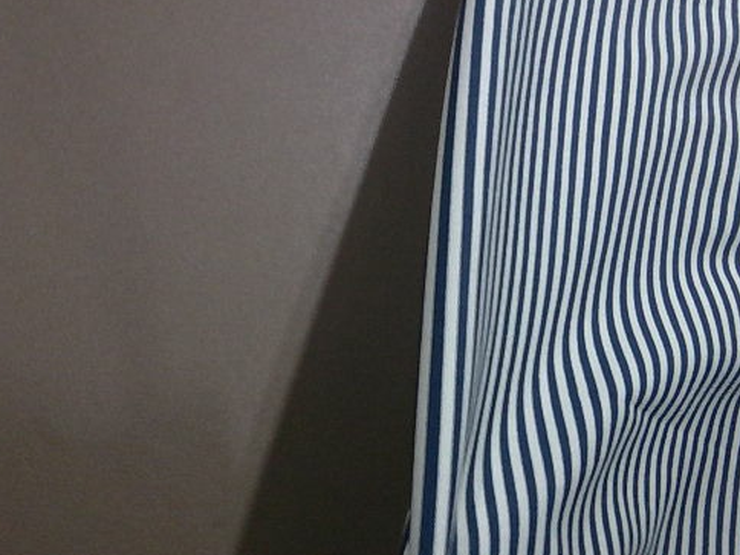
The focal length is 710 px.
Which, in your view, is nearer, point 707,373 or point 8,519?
point 8,519

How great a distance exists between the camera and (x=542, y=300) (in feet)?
0.748

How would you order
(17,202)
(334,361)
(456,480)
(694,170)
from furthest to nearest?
1. (694,170)
2. (334,361)
3. (17,202)
4. (456,480)

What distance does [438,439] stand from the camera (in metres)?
0.158

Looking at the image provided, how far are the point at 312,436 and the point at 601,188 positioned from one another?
0.424ft

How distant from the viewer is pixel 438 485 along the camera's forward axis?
15.3 centimetres

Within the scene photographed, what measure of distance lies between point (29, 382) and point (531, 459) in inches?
5.38

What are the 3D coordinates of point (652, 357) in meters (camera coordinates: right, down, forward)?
(0.094, 0.026, 0.236)

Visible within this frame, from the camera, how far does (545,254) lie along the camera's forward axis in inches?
9.14

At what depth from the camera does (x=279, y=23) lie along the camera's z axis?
0.718 ft

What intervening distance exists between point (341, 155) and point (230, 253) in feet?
0.154

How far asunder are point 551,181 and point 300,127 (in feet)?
0.277

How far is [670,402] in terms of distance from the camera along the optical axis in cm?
23.9

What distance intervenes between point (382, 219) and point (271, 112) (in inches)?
1.79

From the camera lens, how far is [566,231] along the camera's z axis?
236mm

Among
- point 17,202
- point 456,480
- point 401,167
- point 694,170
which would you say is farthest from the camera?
point 694,170

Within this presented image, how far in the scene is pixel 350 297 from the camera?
8.25 inches

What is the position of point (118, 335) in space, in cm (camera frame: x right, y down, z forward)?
(-6.5, 1.5, 18.2)

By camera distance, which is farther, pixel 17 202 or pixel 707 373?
pixel 707 373

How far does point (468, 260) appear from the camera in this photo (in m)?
0.176

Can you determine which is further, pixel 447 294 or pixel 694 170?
pixel 694 170

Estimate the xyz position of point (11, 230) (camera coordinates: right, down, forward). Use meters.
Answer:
(-0.089, -0.012, 0.177)

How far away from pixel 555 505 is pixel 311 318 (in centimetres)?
8.9
